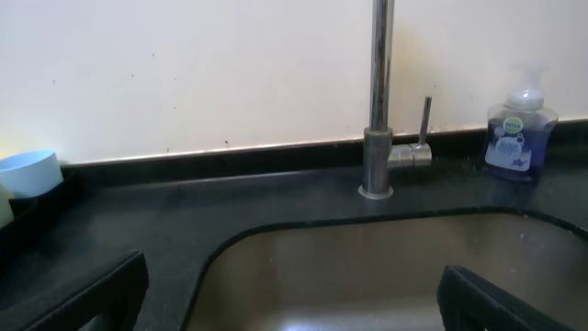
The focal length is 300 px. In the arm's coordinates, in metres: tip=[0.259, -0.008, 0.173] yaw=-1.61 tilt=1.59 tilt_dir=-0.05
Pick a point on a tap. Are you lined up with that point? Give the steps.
Tap: at (378, 110)
Going straight down, the gripper lands: below the image
Error right in the image ≈ 0.098 m
Error up in the image ≈ 0.299 m
Image right, in the arm's axes = (cos(yaw), sin(yaw)) = (cos(-1.61), sin(-1.61)) = (-0.039, -0.999)
Image up, in the arm's axes = (-sin(yaw), cos(yaw)) = (0.999, -0.039)
Move = error right × image right + error up × image up = 0.098 × (-0.039, -0.999) + 0.299 × (0.999, -0.039) = (0.295, -0.110) m
Target = tip + move = (0.259, -0.008) + (0.295, -0.110) = (0.554, -0.118) m
Distance to move = √(0.295² + (-0.110)²) = 0.315 m
Lined up (within 0.02 m)? 0.315 ≥ 0.02, so no
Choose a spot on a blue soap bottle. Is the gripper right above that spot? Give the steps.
Blue soap bottle: at (519, 138)
Going straight down, the gripper lands: below the image
Error right in the image ≈ 0.296 m
Error up in the image ≈ 0.319 m
Image right, in the arm's axes = (cos(yaw), sin(yaw)) = (cos(-1.61), sin(-1.61)) = (-0.039, -0.999)
Image up, in the arm's axes = (-sin(yaw), cos(yaw)) = (0.999, -0.039)
Move = error right × image right + error up × image up = 0.296 × (-0.039, -0.999) + 0.319 × (0.999, -0.039) = (0.307, -0.308) m
Target = tip + move = (0.259, -0.008) + (0.307, -0.308) = (0.566, -0.316) m
Distance to move = √(0.307² + (-0.308)²) = 0.435 m
Lined up (within 0.02 m)? 0.435 ≥ 0.02, so no
